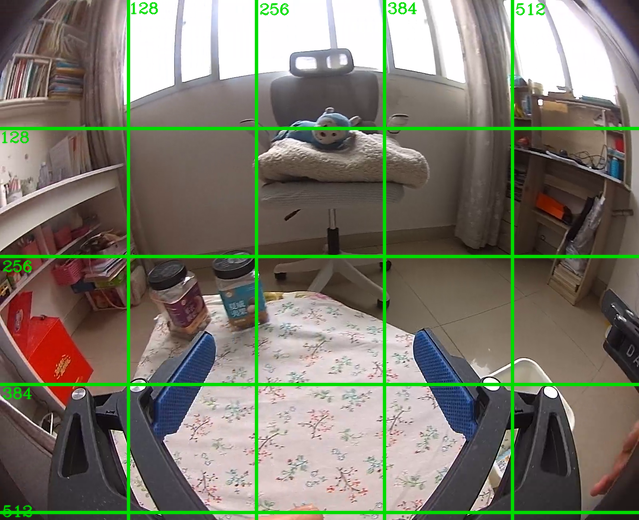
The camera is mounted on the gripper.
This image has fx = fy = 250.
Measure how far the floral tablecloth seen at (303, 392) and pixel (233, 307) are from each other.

approx. 231 millimeters

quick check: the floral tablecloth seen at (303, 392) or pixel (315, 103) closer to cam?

the floral tablecloth seen at (303, 392)

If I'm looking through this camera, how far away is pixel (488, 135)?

approx. 950 millimeters

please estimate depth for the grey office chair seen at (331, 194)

approx. 701 millimeters

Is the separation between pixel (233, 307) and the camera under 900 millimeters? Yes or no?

yes

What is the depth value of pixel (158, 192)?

approx. 1147 millimeters

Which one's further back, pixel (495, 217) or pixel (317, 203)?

pixel (495, 217)

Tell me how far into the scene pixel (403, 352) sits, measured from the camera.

approx. 440 millimeters

